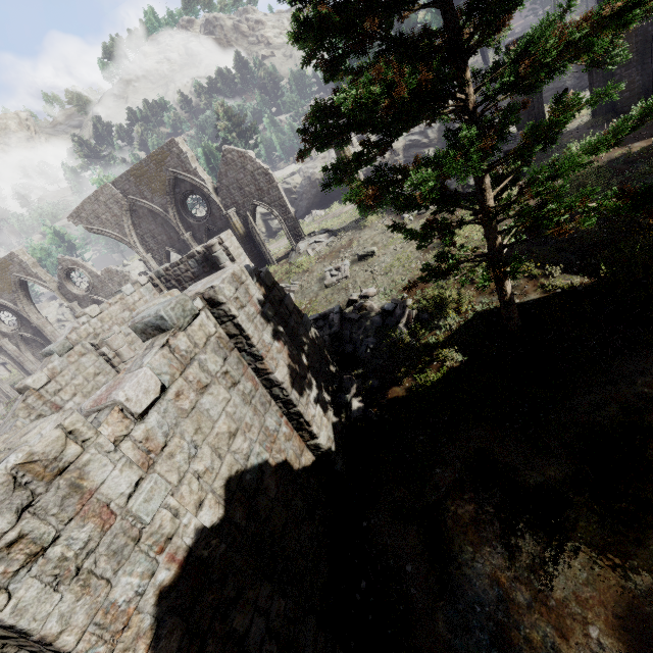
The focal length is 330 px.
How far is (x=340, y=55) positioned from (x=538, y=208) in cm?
509

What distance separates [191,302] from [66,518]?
3.35 m

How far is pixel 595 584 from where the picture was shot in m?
4.97

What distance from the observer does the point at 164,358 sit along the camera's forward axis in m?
4.57

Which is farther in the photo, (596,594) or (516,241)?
(516,241)

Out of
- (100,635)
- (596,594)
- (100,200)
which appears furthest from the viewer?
(100,200)

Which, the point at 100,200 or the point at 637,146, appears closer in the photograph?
the point at 637,146

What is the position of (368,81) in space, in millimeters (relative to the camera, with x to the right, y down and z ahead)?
(563, -3262, 4340)

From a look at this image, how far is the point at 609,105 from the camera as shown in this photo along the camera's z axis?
1416cm

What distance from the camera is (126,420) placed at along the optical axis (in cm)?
377

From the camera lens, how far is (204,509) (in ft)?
14.3

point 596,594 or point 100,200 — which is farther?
point 100,200

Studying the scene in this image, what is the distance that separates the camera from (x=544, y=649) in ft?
15.6

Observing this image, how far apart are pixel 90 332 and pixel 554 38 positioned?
53.5 ft

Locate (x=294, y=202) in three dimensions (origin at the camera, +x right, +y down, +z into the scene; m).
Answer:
(-3.47, -13.40, 35.28)

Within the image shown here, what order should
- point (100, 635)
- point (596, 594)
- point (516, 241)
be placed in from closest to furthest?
1. point (100, 635)
2. point (596, 594)
3. point (516, 241)

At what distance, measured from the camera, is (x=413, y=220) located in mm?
16625

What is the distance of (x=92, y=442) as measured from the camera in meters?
3.00

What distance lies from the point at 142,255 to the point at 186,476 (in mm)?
24422

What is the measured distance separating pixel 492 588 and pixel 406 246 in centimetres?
1274

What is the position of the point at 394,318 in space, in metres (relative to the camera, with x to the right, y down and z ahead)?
(2.38, -0.27, 11.45)

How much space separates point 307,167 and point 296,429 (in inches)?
1315

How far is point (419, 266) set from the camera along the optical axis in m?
13.5
